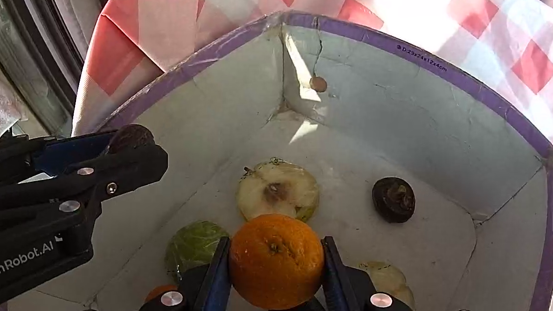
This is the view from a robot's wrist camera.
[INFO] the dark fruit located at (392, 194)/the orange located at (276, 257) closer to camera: the orange
